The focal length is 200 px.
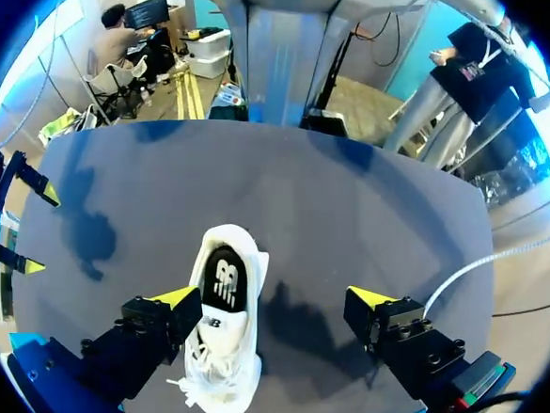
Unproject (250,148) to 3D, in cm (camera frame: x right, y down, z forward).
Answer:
(-4.7, -11.2, 36.8)

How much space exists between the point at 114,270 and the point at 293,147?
0.416 metres

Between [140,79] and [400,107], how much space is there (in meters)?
2.595

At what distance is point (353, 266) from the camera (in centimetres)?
30.0

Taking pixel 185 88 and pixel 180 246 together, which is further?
pixel 185 88

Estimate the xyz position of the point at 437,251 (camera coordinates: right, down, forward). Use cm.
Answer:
(35.9, 9.5, 32.1)

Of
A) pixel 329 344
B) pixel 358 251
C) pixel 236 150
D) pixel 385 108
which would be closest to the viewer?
pixel 329 344

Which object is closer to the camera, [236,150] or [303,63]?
[236,150]

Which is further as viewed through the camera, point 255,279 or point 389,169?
point 389,169

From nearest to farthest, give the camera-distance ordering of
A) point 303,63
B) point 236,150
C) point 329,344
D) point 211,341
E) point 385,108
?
1. point 211,341
2. point 329,344
3. point 236,150
4. point 303,63
5. point 385,108

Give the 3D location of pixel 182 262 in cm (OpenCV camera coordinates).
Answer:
(-14.5, 8.6, 28.0)

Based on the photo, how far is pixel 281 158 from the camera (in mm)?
364

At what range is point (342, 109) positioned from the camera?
5.125 ft

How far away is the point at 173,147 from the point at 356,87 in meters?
2.126

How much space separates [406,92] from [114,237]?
2720 millimetres

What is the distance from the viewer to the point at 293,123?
0.791 m

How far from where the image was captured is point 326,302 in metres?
0.275

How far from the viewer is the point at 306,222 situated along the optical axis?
322mm

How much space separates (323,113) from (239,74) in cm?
55.7

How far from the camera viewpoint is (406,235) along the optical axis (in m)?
0.329

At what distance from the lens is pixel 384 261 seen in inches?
12.05

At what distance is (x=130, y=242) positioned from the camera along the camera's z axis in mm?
280

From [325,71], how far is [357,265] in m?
0.654
